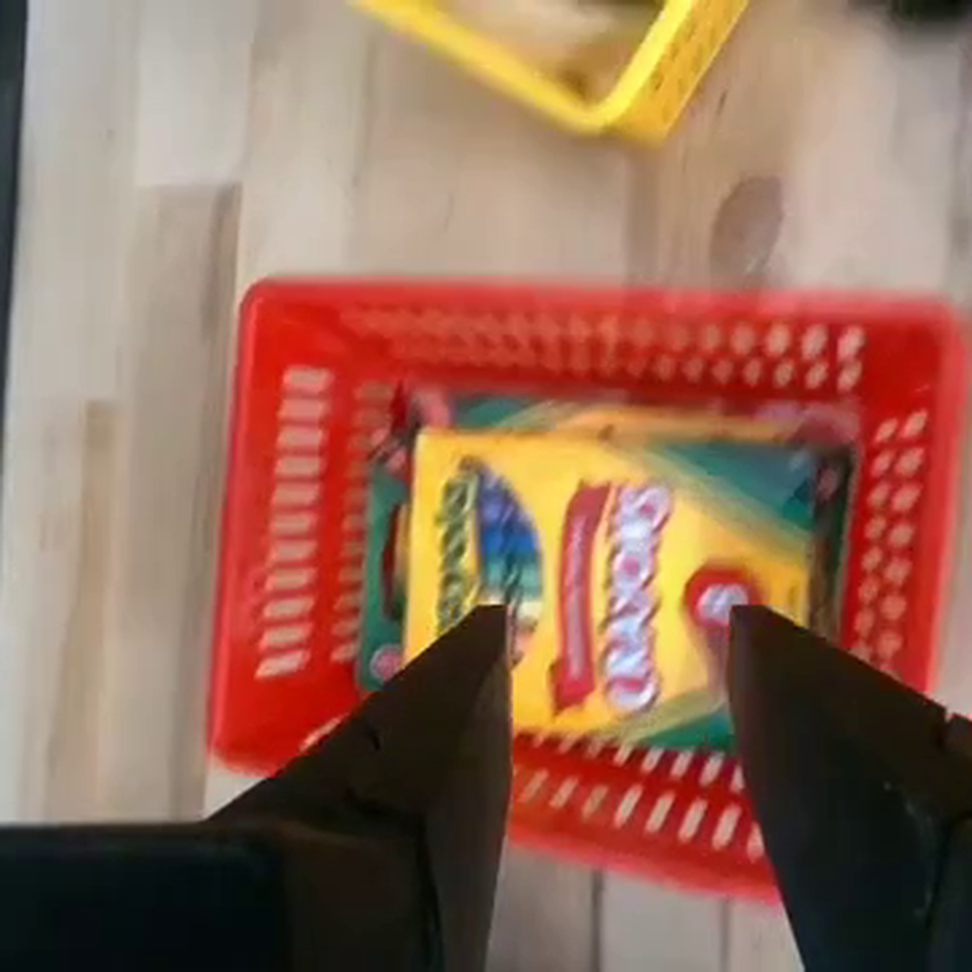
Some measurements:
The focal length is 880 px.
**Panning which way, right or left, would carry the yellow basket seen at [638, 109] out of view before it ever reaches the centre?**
left

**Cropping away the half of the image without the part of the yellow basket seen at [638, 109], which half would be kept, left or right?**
right

